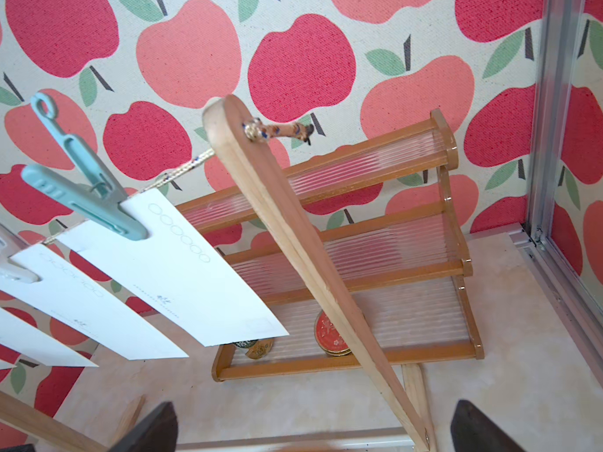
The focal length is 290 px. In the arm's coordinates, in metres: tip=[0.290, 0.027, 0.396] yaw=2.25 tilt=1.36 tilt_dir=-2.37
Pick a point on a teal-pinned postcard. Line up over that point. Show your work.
Teal-pinned postcard: pixel (180, 275)
Spot straight below the gripper: below the picture
Offset right in the picture ~ -0.103 m
Offset up in the picture ~ 0.106 m
Picture right, in the arm's axes = (cos(yaw), sin(yaw)) = (cos(2.25), sin(2.25)) = (-0.628, 0.778)
Picture up, in the arm's axes = (-sin(yaw), cos(yaw)) = (-0.778, -0.628)
Move = offset right * picture right + offset up * picture up = -0.103 * (-0.628, 0.778) + 0.106 * (-0.778, -0.628) = (-0.018, -0.147) m
Goal = tip + move = (0.290, 0.027) + (-0.018, -0.147) = (0.272, -0.120) m
Length of the move = sqrt((-0.018)**2 + (-0.147)**2) = 0.148 m
Lined up already (within 0.02 m)? 0.148 >= 0.02, so no
